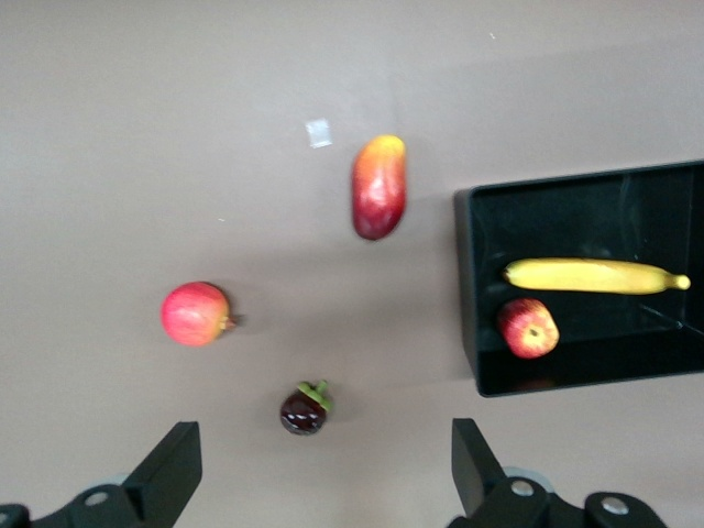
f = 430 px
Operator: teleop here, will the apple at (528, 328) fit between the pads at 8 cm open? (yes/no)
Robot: yes
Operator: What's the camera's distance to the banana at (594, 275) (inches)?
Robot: 20.3 in
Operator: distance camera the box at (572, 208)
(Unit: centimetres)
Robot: 53.8 cm
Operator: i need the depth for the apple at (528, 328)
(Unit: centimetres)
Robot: 50.9 cm
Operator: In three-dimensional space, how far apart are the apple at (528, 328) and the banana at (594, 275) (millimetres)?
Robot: 105 mm
